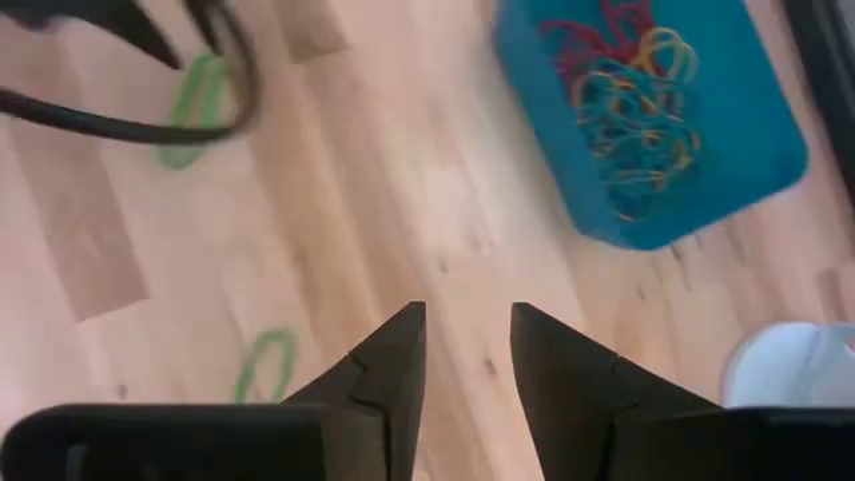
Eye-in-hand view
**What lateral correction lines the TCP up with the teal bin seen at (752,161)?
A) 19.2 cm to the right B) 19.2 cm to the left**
A

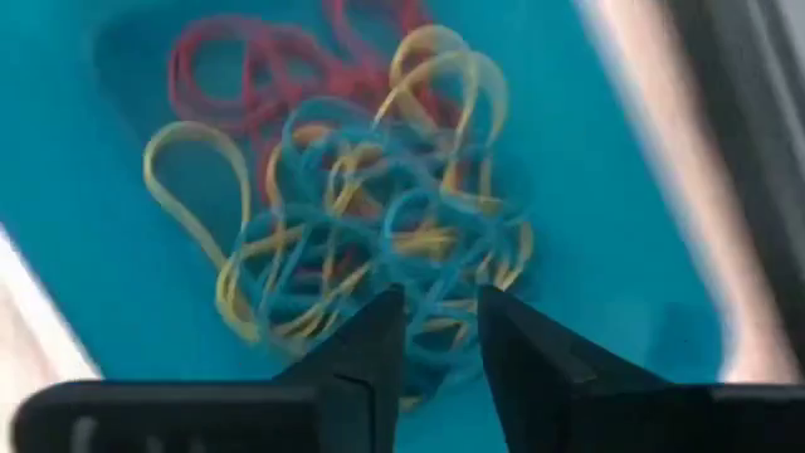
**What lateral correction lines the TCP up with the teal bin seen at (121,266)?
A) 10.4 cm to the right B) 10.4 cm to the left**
B

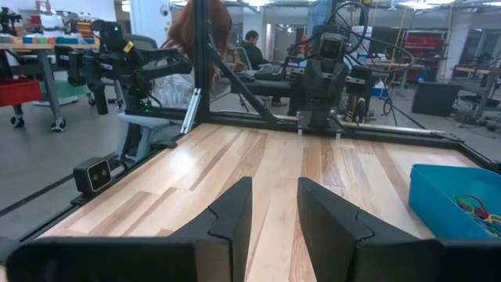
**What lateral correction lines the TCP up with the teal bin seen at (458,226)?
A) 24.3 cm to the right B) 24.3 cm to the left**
A

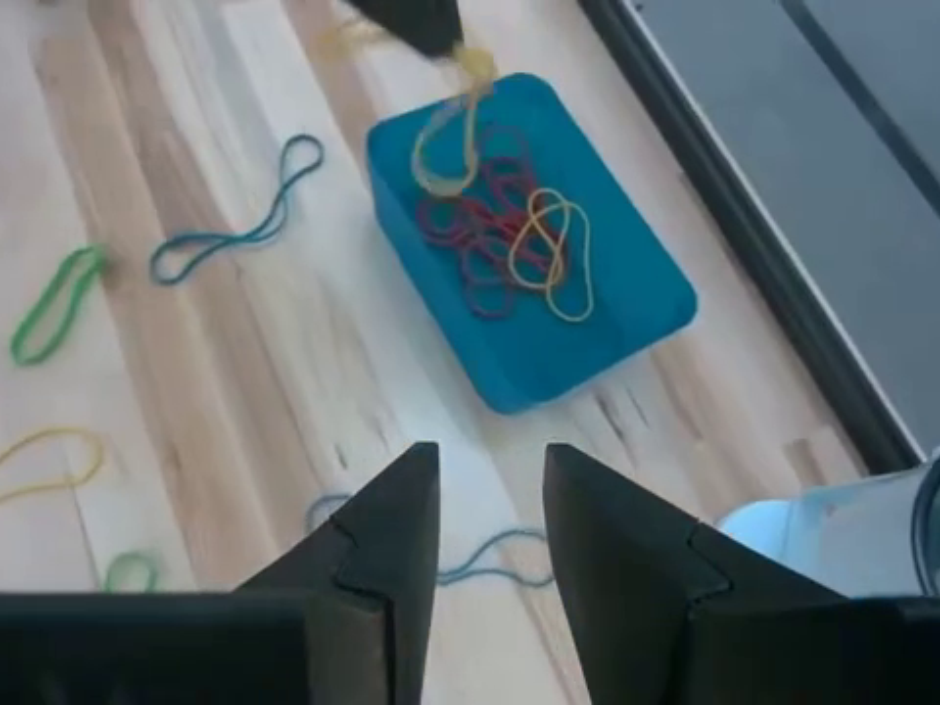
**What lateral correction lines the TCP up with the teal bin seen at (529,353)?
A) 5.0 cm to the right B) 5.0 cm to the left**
A

